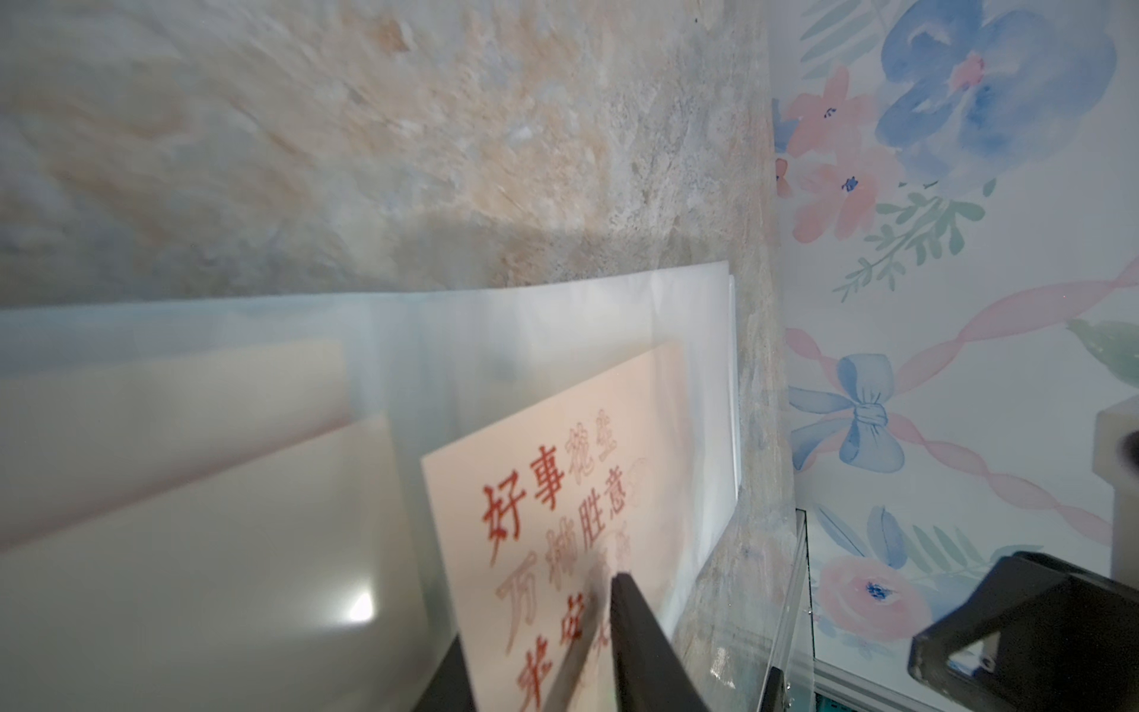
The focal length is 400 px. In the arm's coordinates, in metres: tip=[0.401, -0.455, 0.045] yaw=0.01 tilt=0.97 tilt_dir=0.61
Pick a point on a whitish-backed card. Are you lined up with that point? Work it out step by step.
Whitish-backed card: pixel (559, 493)
Where the gripper would land if it went straight down: (561, 588)
Error right in the picture ≈ -0.008 m
Error up in the picture ≈ 0.023 m
Picture right, in the arm's axes = (cos(yaw), sin(yaw)) = (cos(0.01), sin(0.01)) = (1.000, 0.010)
Picture up, in the arm's axes = (-sin(yaw), cos(yaw)) = (-0.010, 1.000)
Move = error right * picture right + error up * picture up = -0.008 * (1.000, 0.010) + 0.023 * (-0.010, 1.000) = (-0.008, 0.023) m
New position = tip + move = (0.401, -0.455) + (-0.008, 0.023) = (0.393, -0.432) m
Distance to move = sqrt((-0.008)^2 + 0.023^2) = 0.024 m
Lined up (within 0.02 m)? 0.024 >= 0.02, so no
